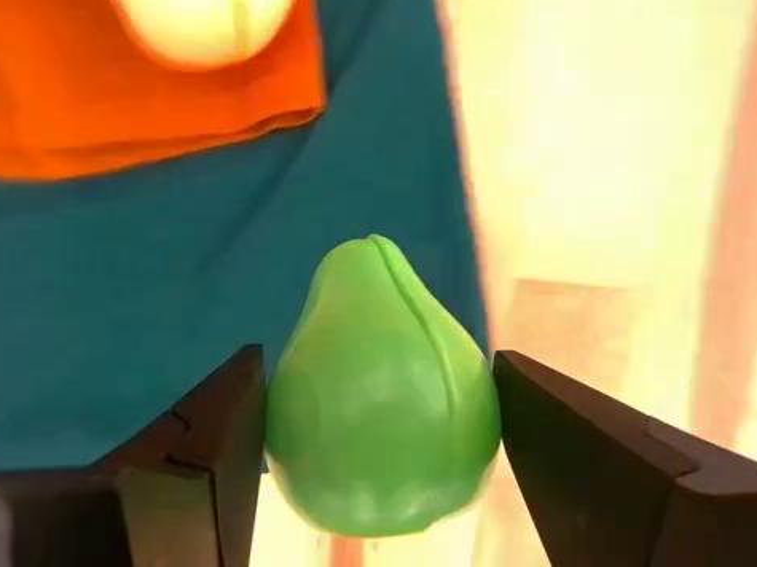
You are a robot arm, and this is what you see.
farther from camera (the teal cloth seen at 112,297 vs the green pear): the teal cloth
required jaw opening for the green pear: 0.05 m
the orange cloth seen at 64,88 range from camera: 0.16 m
